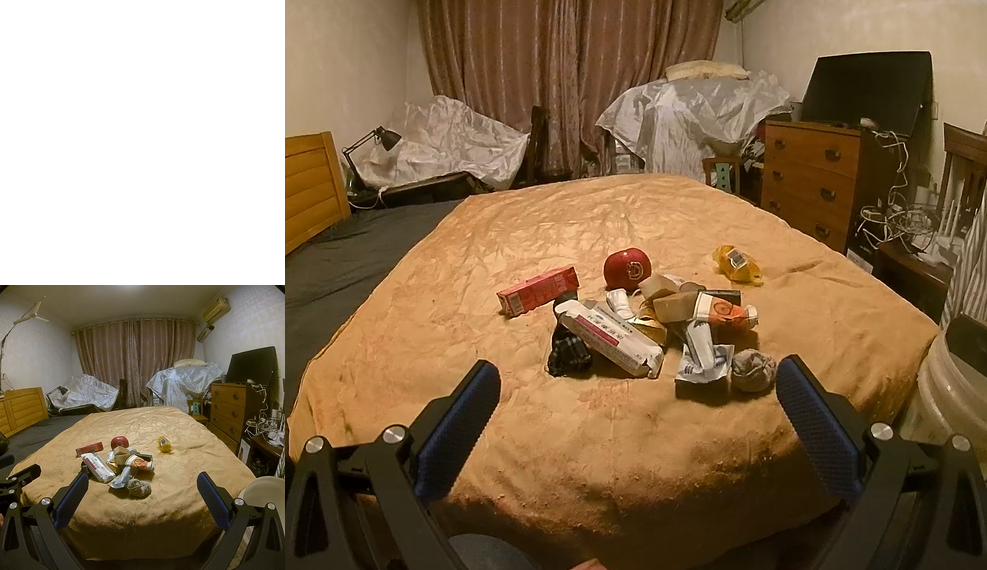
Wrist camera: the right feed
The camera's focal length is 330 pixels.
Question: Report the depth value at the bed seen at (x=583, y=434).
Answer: Approximately 30.0 centimetres.

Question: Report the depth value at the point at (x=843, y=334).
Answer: Approximately 40.9 centimetres.

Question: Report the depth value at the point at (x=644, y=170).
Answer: Approximately 217.0 centimetres.

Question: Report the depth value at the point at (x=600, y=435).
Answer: Approximately 29.8 centimetres.

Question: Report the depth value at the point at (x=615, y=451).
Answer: Approximately 27.8 centimetres.

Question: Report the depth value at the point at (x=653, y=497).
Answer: Approximately 24.4 centimetres.

